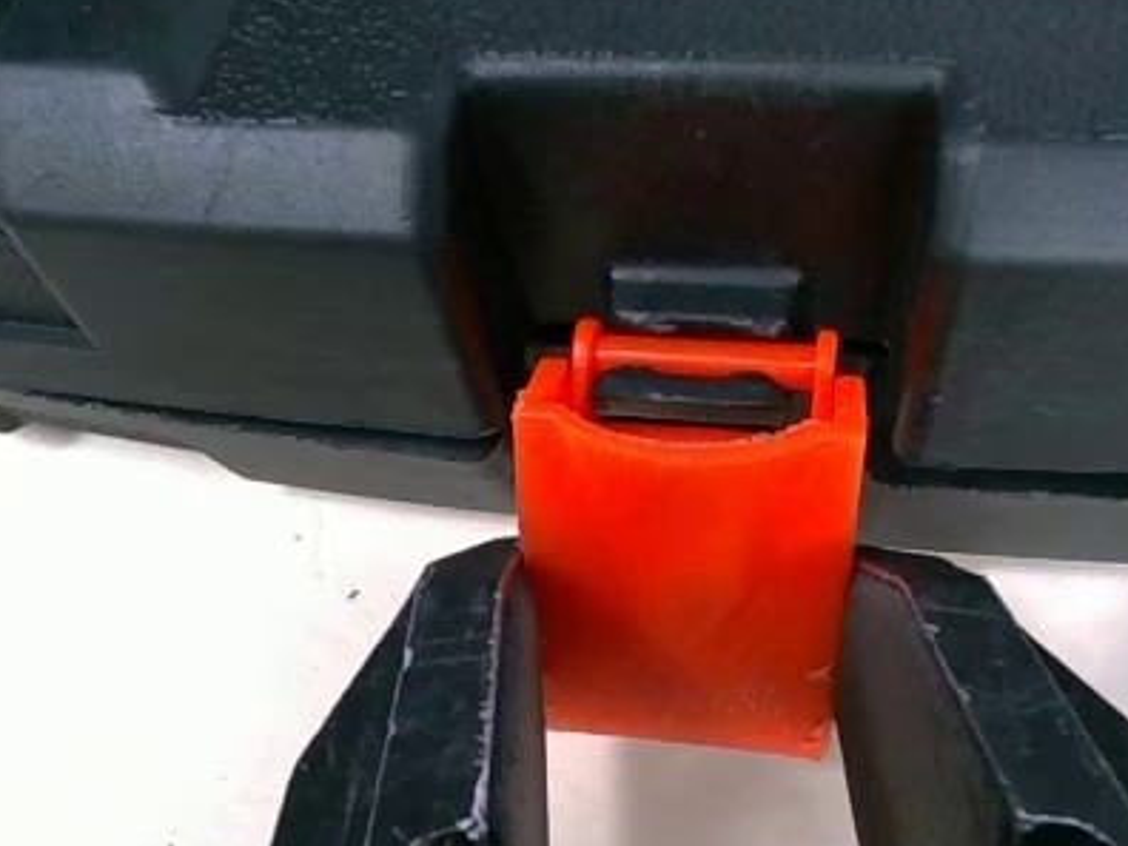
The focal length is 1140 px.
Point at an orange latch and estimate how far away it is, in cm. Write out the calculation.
Position in the image: (687, 551)
Edges: (524, 533), (854, 545)
Apparent size = sqrt((854 - 524)^2 + (545 - 533)^2) = 330 px
Actual size ≈ 2.8 cm
Depth = focal length * actual size / apparent size = 1140 * 2.8 / 330 = 9.7 cm
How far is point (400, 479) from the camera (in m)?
0.115
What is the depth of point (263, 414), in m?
0.105
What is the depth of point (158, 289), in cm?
8.8
